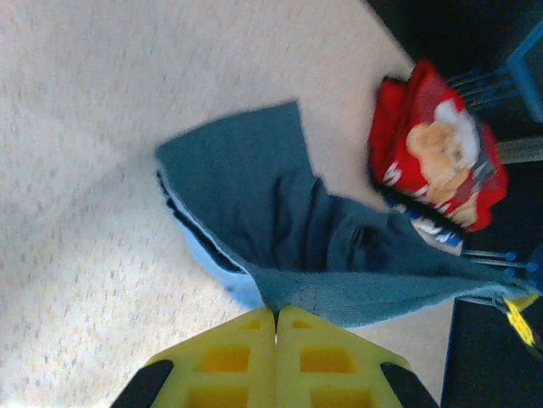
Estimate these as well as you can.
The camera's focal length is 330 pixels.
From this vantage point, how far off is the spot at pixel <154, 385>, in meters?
0.055 m from the camera.
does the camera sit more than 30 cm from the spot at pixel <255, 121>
Yes.
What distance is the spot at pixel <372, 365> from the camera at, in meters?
Around 0.061 m.
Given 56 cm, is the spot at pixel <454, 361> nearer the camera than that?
No.
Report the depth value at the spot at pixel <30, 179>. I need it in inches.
That's 10.0 in.
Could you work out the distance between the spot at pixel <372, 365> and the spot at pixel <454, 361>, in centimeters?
Roughly 83.1 cm in a straight line.
